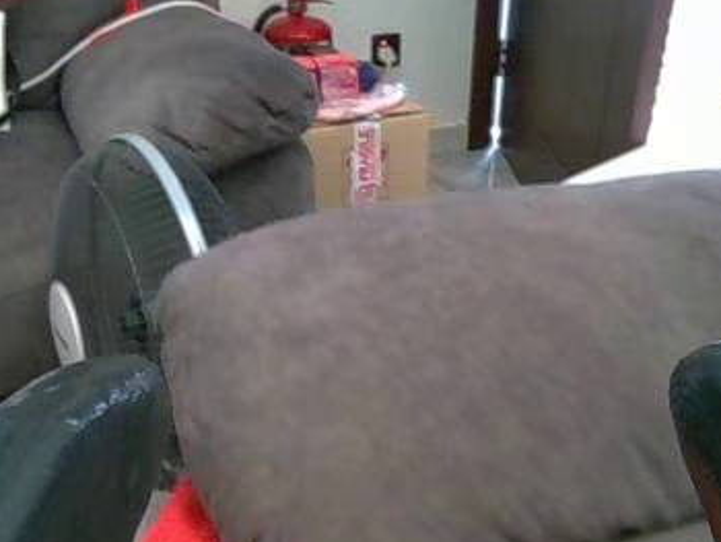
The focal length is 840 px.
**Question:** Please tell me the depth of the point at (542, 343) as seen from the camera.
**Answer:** 483 mm

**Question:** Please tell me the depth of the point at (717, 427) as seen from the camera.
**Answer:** 92 mm

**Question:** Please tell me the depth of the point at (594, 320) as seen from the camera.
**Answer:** 499 mm

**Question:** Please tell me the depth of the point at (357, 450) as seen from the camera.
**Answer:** 432 mm

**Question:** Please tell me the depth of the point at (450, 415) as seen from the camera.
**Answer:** 450 mm

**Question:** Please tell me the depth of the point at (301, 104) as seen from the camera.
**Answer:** 966 mm

